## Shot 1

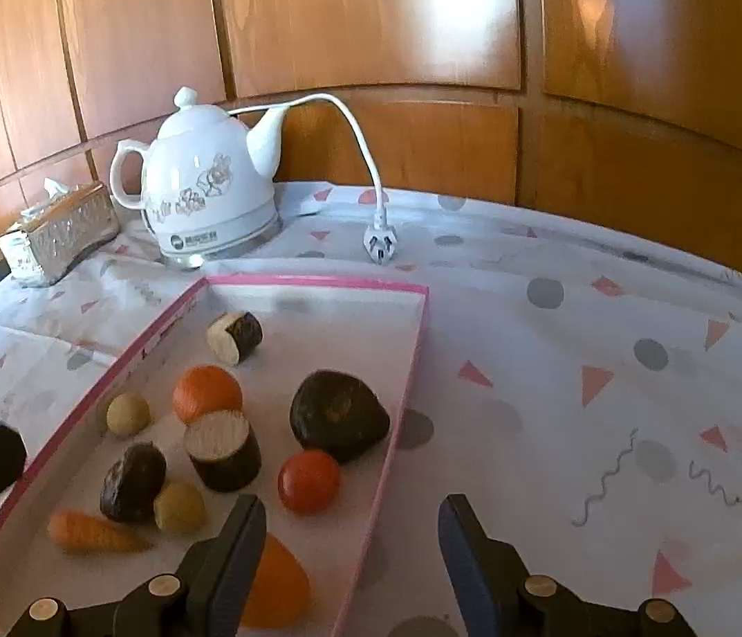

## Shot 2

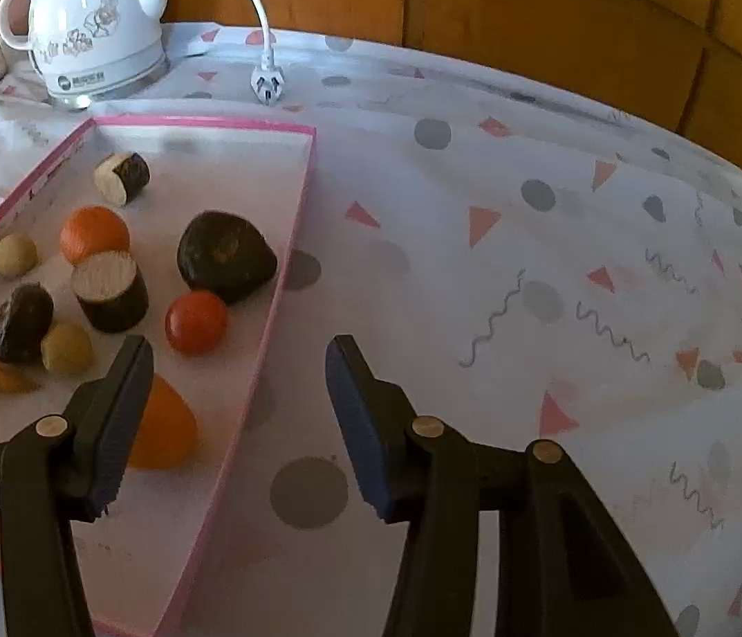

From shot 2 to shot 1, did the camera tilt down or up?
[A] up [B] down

[A]

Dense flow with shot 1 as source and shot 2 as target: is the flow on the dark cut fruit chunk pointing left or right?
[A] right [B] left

[B]

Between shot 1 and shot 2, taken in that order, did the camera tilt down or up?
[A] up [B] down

[B]

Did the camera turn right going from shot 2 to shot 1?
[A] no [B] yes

[A]

